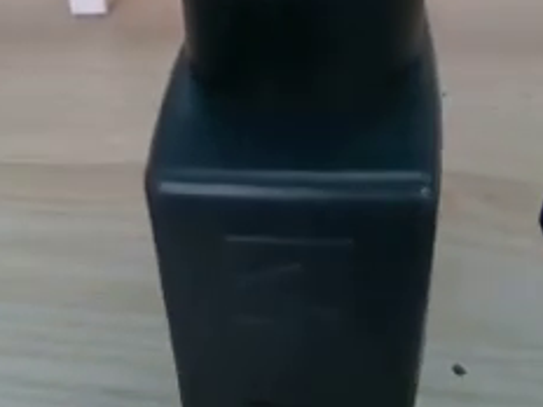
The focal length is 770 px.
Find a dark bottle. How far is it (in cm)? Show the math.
Pixel: (300, 136)
Edge pixels: (150, 207), (436, 207)
Span in pixels = 436 - 150 = 286 px
True span ~ 3.1 cm
Depth = focal length * true span / span in pixels = 770 * 3.1 / 286 = 8.3 cm
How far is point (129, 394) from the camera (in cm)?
18.6
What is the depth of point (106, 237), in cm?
23.0
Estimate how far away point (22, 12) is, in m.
0.36
